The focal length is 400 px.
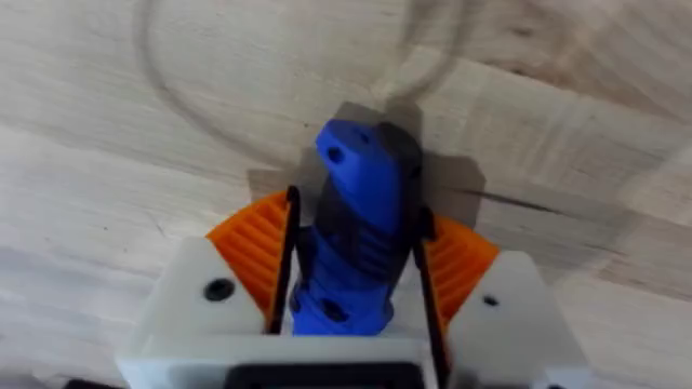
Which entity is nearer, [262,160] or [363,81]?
[363,81]

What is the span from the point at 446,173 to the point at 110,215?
0.184 m

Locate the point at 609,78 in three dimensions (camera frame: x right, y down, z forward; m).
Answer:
(0.103, -0.044, 0.157)

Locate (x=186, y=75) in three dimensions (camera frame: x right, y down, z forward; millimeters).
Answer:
(-71, -49, 172)

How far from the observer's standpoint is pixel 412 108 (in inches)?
6.75

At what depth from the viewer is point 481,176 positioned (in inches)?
7.38

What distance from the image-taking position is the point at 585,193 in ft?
0.616

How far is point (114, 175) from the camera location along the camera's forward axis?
206 mm

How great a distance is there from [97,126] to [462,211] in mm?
183

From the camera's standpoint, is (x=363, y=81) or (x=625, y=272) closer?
(x=363, y=81)

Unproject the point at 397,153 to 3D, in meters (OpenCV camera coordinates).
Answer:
(0.020, -0.015, 0.167)

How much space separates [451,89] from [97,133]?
168 mm

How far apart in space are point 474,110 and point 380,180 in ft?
0.166

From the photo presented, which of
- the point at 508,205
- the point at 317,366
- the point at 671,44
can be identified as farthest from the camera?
the point at 508,205

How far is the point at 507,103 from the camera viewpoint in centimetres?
16.6

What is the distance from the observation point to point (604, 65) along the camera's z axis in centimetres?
15.5

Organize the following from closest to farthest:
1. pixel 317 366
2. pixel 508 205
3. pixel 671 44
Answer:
pixel 317 366, pixel 671 44, pixel 508 205

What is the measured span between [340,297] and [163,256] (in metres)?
0.118

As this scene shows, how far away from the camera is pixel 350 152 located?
16.4 cm

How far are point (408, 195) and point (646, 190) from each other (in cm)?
11.3

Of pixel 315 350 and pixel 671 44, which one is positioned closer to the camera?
pixel 315 350

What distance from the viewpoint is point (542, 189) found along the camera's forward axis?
0.188m

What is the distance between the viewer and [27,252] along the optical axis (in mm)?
246
